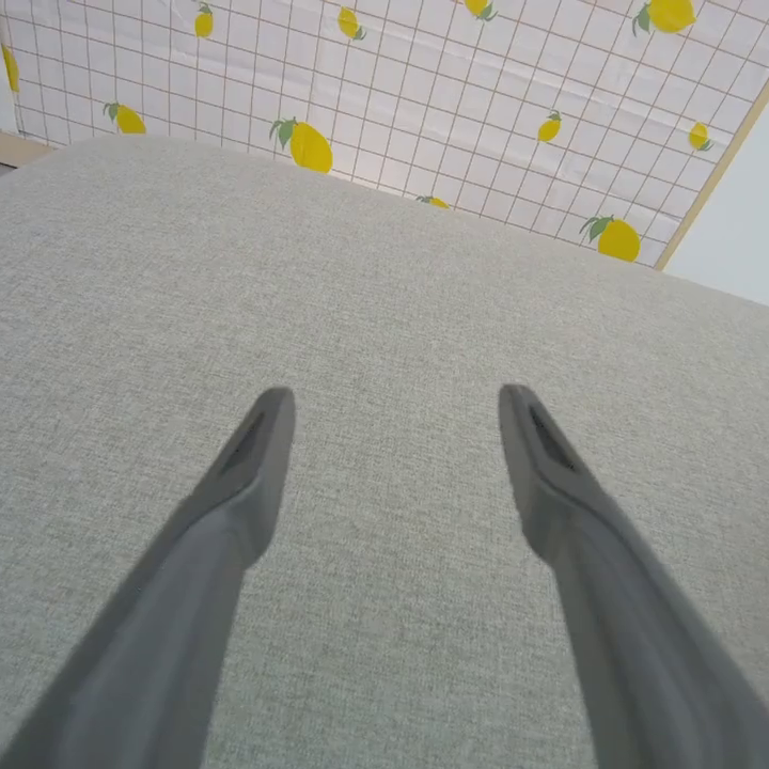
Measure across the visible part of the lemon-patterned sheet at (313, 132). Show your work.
True size ≈ 125.1 cm
Opposite edges: (21, 132), (734, 132)
Apparent size = 734 − 21 = 713 px
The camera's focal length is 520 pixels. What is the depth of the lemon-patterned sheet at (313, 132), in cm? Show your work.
Distance = focal length × true size / apparent size = 520 × 125.1 / 713 = 91.2 cm
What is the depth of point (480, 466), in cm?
22.5
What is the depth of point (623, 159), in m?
0.859
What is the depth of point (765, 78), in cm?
76.1
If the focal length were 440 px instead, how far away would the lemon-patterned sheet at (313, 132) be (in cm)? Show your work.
Distance = focal length × true size / apparent size = 440 × 125.1 / 713 = 77.2 cm
